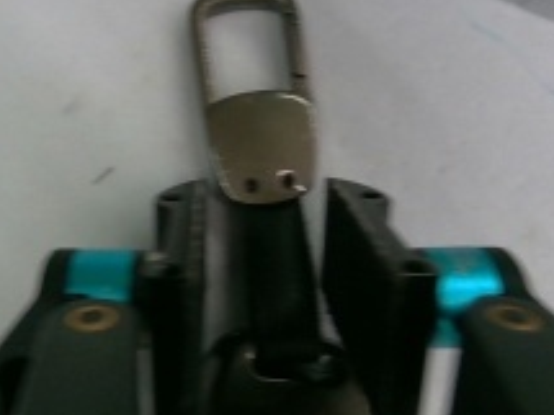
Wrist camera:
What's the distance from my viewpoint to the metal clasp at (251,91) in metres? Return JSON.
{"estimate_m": 0.112}
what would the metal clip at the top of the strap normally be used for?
attaching keys or hooking onto something
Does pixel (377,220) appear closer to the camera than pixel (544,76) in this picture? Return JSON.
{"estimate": true}
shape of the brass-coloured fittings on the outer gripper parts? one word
round
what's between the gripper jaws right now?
a black strap with a metal clip
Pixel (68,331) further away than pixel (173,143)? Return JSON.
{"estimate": false}
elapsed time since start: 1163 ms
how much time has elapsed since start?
1163 ms have elapsed since start.
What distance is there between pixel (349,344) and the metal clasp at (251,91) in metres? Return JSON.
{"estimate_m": 0.054}
